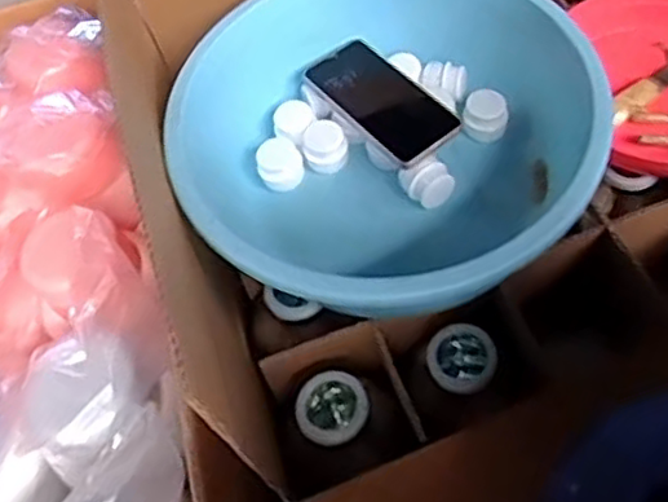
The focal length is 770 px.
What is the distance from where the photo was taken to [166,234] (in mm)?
595

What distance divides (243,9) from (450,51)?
0.21 meters

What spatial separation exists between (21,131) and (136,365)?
0.26 meters

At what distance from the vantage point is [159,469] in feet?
1.96

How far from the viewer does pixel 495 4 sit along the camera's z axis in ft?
2.29

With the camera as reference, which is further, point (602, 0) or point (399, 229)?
point (602, 0)

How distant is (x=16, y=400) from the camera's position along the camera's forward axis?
0.62m

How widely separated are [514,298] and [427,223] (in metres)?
0.10

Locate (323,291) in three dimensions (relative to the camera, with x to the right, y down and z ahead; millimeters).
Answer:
(-6, 25, 544)

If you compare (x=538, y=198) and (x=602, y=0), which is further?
(x=602, y=0)

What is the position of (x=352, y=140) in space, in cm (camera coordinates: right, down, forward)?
(1.9, -10.9, 74.4)

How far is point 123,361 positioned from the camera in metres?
0.61

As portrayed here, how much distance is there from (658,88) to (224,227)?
46.8 centimetres

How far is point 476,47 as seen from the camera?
28.98 inches

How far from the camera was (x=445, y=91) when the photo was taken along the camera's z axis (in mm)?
750

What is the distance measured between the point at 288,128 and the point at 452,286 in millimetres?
279

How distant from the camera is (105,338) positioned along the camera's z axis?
59.7 cm

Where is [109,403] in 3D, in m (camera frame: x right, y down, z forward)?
(-0.158, 0.104, 0.587)

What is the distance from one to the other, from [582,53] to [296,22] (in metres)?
0.27

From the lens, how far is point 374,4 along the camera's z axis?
0.74 meters
